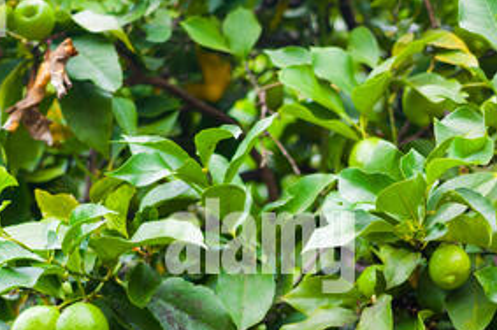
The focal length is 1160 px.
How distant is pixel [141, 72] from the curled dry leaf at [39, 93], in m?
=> 0.23 m
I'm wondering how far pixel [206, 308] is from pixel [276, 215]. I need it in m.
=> 0.13 m
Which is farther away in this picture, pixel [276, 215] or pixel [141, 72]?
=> pixel [141, 72]
